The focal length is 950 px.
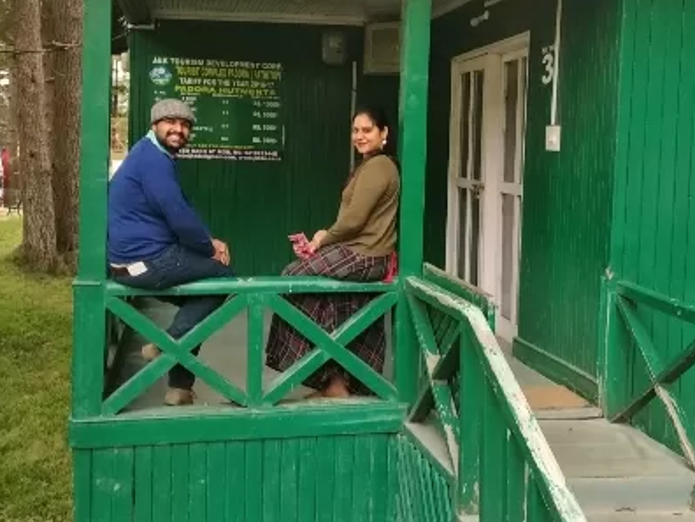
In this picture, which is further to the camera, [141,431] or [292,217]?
[292,217]

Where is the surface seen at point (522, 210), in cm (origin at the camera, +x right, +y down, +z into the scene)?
(106, -31, 573)

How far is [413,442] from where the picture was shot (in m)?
4.22

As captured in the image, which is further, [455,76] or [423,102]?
[455,76]

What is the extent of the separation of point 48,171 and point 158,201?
31.0ft

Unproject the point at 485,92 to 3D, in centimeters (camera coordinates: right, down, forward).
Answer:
(97, -118, 655)

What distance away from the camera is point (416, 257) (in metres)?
4.33

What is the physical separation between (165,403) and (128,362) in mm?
1020

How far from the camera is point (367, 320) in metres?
4.34

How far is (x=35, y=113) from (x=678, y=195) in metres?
10.6

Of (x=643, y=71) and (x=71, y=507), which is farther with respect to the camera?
(x=71, y=507)

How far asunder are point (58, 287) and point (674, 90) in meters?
10.1

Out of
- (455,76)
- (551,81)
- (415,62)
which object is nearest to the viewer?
(415,62)

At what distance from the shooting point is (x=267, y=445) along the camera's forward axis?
14.3 feet

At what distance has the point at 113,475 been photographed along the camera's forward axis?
425 cm

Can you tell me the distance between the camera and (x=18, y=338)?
32.3 feet

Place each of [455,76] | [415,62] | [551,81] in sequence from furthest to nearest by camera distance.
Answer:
1. [455,76]
2. [551,81]
3. [415,62]

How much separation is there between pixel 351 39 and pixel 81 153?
4350 mm

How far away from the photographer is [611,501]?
388cm

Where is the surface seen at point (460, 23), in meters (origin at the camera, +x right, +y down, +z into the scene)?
(0.86, -1.80, 7.10)

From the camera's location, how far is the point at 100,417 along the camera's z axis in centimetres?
420

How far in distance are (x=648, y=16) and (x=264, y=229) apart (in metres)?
4.56

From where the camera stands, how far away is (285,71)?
8.18 metres
